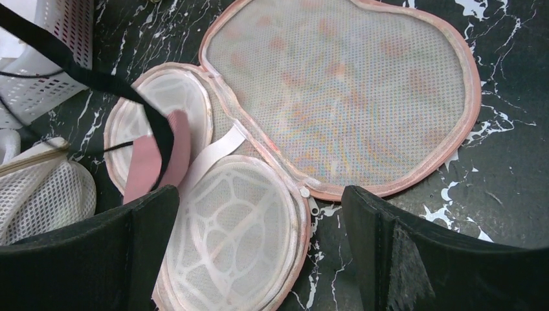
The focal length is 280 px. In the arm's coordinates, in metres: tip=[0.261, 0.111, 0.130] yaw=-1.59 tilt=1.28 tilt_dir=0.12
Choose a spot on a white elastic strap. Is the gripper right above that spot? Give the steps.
White elastic strap: pixel (222, 148)
Spot straight below the gripper: (312, 217)
Error right in the image ≈ -0.091 m
Error up in the image ≈ 0.077 m
Image right, in the arm's axes = (cos(yaw), sin(yaw)) = (cos(-1.59), sin(-1.59)) = (-0.019, -1.000)
Image up, in the arm's axes = (-sin(yaw), cos(yaw)) = (1.000, -0.019)
Move = error right × image right + error up × image up = -0.091 × (-0.019, -1.000) + 0.077 × (1.000, -0.019) = (0.079, 0.090) m
New position = tip + move = (0.261, 0.111) + (0.079, 0.090) = (0.340, 0.201) m
Distance to move = √(0.079² + 0.090²) = 0.120 m
Lined up (within 0.02 m)? 0.120 ≥ 0.02, so no
